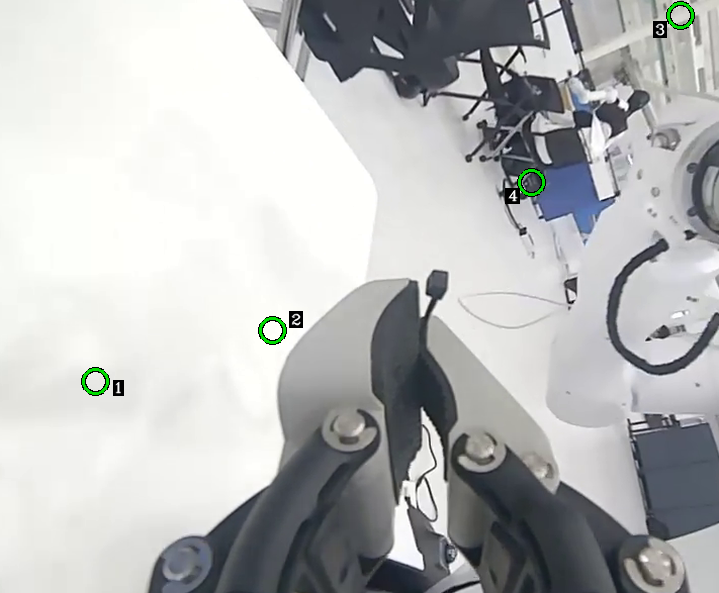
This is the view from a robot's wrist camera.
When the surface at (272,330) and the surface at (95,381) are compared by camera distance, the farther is the surface at (272,330).
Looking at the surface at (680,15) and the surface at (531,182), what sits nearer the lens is the surface at (531,182).
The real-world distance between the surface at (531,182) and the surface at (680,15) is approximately 283 cm.
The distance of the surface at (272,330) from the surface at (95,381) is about 16 cm.
